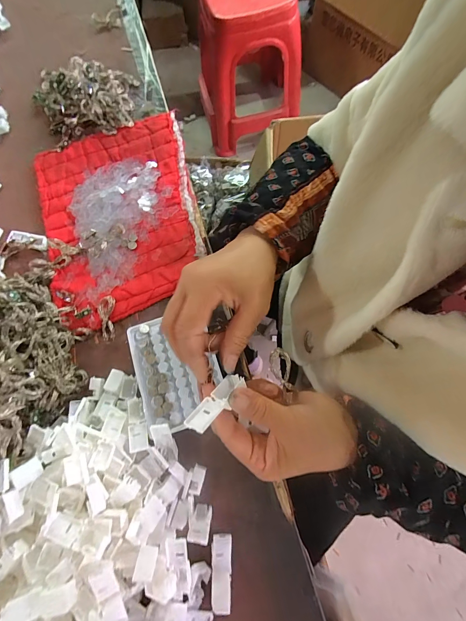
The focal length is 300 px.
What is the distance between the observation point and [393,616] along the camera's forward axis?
921 millimetres

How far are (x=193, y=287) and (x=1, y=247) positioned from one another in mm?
373

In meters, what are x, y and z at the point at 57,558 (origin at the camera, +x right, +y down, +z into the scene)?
(-0.161, 0.225, 0.286)

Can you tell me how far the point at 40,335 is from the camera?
1.194 ft

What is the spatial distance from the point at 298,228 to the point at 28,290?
348mm

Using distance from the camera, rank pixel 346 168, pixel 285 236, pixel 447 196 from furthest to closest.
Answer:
pixel 285 236, pixel 346 168, pixel 447 196

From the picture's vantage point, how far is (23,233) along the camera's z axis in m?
0.43

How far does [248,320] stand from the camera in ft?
0.83

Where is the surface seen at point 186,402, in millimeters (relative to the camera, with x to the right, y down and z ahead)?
(-53, 101, 346)

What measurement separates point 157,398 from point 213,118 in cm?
121.9

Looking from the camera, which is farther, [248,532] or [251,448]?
[248,532]

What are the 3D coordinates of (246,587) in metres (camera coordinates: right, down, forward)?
(0.014, 0.287, 0.328)

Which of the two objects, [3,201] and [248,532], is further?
[3,201]

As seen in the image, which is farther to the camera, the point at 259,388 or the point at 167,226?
the point at 167,226

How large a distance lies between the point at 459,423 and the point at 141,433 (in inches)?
11.41

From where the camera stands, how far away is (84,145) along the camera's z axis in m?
0.47

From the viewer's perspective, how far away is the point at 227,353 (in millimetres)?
254

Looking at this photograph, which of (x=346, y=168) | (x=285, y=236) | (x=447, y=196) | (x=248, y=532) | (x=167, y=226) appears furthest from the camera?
(x=167, y=226)

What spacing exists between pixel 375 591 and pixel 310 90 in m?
1.93

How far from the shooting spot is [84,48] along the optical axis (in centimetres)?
52.9

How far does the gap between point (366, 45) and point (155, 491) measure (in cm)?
155.6

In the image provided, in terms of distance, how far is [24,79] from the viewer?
51.1 cm

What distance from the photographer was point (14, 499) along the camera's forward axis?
29.3 centimetres
